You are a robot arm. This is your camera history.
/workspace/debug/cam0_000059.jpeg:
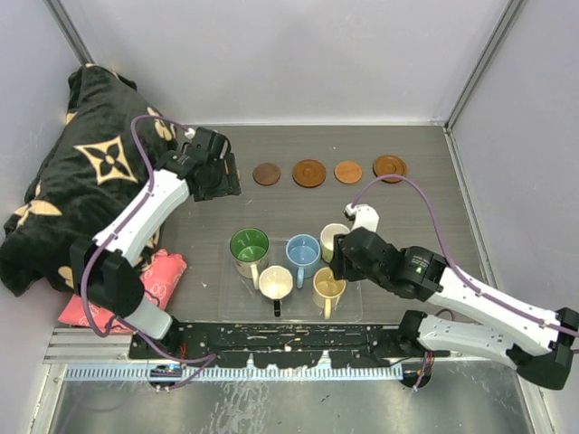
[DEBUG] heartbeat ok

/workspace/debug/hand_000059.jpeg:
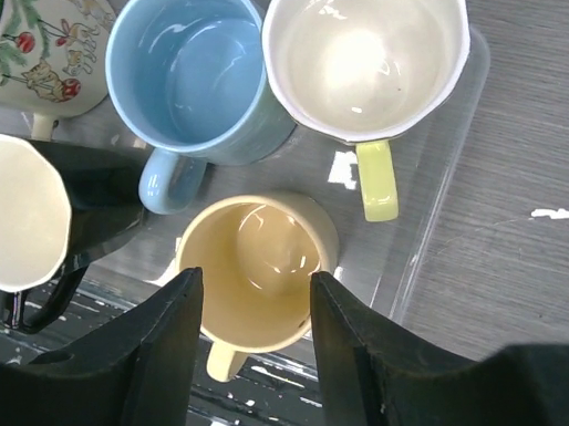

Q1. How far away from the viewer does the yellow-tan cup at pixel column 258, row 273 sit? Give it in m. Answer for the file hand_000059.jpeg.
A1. 0.308

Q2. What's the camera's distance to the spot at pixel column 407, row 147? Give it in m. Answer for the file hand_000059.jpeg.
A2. 0.288

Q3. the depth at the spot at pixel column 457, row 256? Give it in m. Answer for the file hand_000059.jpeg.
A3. 0.289

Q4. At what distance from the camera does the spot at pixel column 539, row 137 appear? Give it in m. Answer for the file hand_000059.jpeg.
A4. 0.275

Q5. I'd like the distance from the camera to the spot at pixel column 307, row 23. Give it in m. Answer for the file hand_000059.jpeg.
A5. 0.205

